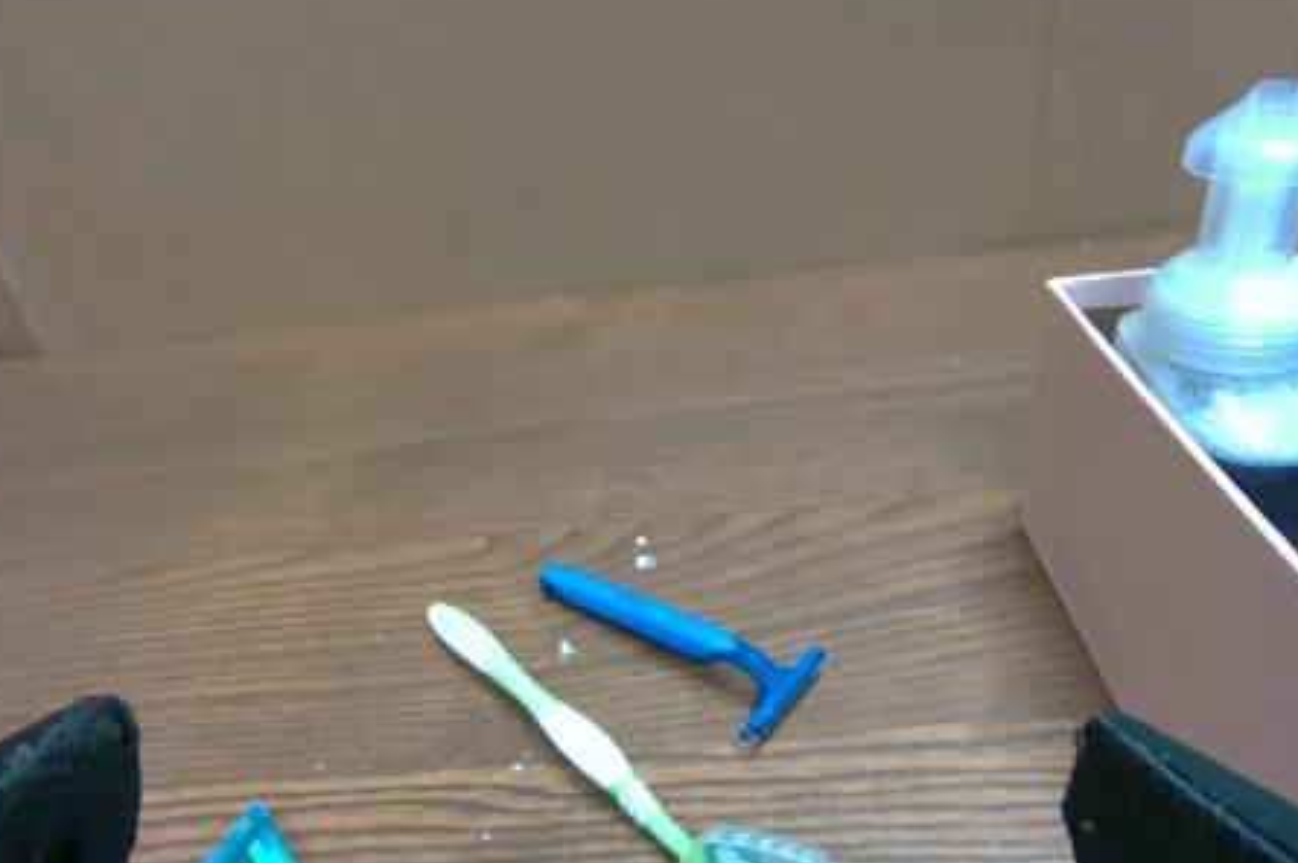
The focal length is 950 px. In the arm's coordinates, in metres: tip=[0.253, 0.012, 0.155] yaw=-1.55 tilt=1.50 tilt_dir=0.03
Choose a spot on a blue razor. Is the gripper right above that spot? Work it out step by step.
Blue razor: at (587, 593)
Going straight down, the gripper lands: below the picture
Error right in the picture ≈ -0.029 m
Error up in the picture ≈ 0.205 m
Picture right, in the arm's axes = (cos(yaw), sin(yaw)) = (cos(-1.55), sin(-1.55)) = (0.021, -1.000)
Picture up, in the arm's axes = (-sin(yaw), cos(yaw)) = (1.000, 0.021)
Move = error right · picture right + error up · picture up = -0.029 · (0.021, -1.000) + 0.205 · (1.000, 0.021) = (0.204, 0.033) m
New position = tip + move = (0.253, 0.012) + (0.204, 0.033) = (0.457, 0.045) m
Length of the move = √(0.204² + 0.033²) = 0.207 m
Lined up (within 0.02 m)? 0.207 ≥ 0.02, so no
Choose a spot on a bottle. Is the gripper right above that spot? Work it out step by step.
Bottle: at (1223, 333)
Going straight down, the gripper lands: below the picture
Error right in the picture ≈ 0.152 m
Error up in the picture ≈ 0.155 m
Picture right, in the arm's axes = (cos(yaw), sin(yaw)) = (cos(-1.55), sin(-1.55)) = (0.021, -1.000)
Picture up, in the arm's axes = (-sin(yaw), cos(yaw)) = (1.000, 0.021)
Move = error right · picture right + error up · picture up = 0.152 · (0.021, -1.000) + 0.155 · (1.000, 0.021) = (0.158, -0.149) m
New position = tip + move = (0.253, 0.012) + (0.158, -0.149) = (0.411, -0.137) m
Length of the move = √(0.158² + (-0.149)²) = 0.217 m
Lined up (within 0.02 m)? 0.217 ≥ 0.02, so no
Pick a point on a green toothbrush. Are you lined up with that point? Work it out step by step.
Green toothbrush: at (587, 744)
Going straight down, the gripper lands: below the picture
Error right in the picture ≈ -0.027 m
Error up in the picture ≈ 0.137 m
Picture right, in the arm's axes = (cos(yaw), sin(yaw)) = (cos(-1.55), sin(-1.55)) = (0.021, -1.000)
Picture up, in the arm's axes = (-sin(yaw), cos(yaw)) = (1.000, 0.021)
Move = error right · picture right + error up · picture up = -0.027 · (0.021, -1.000) + 0.137 · (1.000, 0.021) = (0.136, 0.030) m
New position = tip + move = (0.253, 0.012) + (0.136, 0.030) = (0.389, 0.042) m
Length of the move = √(0.136² + 0.030²) = 0.139 m
Lined up (within 0.02 m)? 0.139 ≥ 0.02, so no
